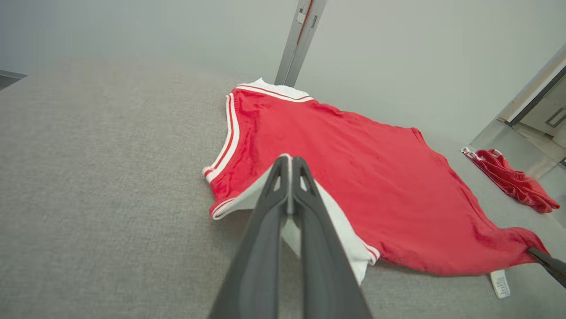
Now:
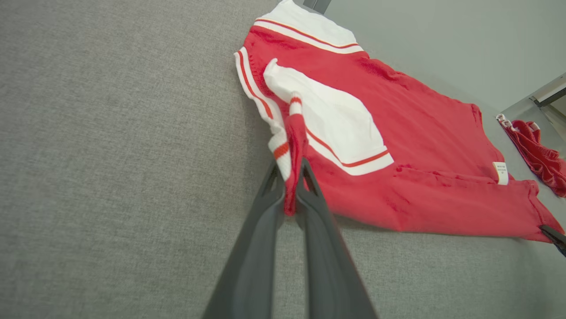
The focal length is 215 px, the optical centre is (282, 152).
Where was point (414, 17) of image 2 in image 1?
[370, 77]
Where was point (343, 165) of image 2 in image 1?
hidden
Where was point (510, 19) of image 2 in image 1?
[450, 65]
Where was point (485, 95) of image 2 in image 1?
[452, 128]
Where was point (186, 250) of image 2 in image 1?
out of view
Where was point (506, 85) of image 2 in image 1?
[467, 116]
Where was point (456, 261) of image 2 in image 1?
[445, 301]
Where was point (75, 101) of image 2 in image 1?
[87, 209]
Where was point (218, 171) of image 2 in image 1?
[210, 252]
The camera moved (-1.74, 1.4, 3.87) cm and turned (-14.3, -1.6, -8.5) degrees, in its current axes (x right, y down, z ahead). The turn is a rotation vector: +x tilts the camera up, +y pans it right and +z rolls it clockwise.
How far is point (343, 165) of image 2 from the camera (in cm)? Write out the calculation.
Match in image 1: hidden, so can't triangulate
Depth by eye ≈ 18.4 cm
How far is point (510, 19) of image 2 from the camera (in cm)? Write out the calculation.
Match in image 1: (450, 65)
Lens distortion: too large to triangulate
Depth by eye ≈ 62.3 cm
